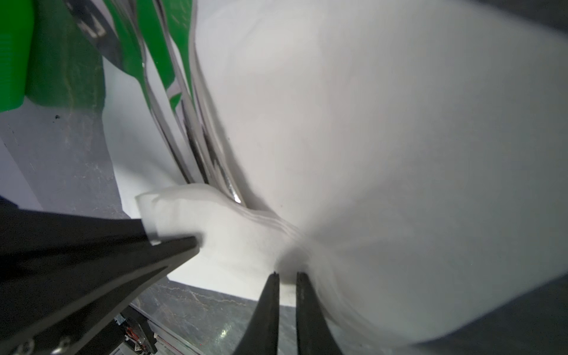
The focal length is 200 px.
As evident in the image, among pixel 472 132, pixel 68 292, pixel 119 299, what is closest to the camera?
pixel 472 132

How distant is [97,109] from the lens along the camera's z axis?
0.15 meters

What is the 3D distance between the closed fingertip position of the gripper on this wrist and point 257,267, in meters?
0.02

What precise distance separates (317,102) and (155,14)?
0.08 m

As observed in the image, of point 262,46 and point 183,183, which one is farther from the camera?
point 183,183

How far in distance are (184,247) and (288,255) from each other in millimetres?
59

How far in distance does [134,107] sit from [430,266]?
0.16 metres

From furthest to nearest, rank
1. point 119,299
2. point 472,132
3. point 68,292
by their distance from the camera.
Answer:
point 119,299, point 68,292, point 472,132

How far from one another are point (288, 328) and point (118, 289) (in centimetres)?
9.3

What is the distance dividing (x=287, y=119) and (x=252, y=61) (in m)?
0.02

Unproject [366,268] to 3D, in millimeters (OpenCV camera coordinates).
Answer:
(31, 35, 76)

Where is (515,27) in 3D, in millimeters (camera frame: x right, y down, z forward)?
(47, -28, 41)

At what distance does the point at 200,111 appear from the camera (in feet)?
0.30

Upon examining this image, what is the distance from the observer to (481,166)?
0.165 ft

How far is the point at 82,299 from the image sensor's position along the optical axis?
0.08 metres

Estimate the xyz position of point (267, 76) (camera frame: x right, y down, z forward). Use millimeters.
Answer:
(-7, -31, 69)

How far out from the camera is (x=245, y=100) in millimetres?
77

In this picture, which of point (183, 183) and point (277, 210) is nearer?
point (277, 210)

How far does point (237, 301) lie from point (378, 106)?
14.5 centimetres

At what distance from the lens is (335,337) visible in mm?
101

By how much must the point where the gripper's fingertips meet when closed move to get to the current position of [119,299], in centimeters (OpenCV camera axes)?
(-8.2, 0.9, 0.5)

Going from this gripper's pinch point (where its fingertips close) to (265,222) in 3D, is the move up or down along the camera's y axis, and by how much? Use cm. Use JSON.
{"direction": "up", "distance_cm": 2.8}

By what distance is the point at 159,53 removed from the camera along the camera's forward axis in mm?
92

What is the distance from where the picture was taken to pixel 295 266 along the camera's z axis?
0.09 meters

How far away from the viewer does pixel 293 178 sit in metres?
0.08

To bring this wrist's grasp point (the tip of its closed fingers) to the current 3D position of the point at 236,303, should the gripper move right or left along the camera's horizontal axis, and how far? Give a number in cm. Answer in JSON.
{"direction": "left", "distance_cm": 3.5}
